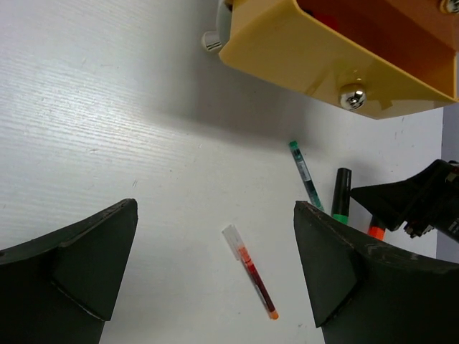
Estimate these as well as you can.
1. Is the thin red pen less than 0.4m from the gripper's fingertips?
Yes.
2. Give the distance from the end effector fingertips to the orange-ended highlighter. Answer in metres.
I'd put it at 0.418m.
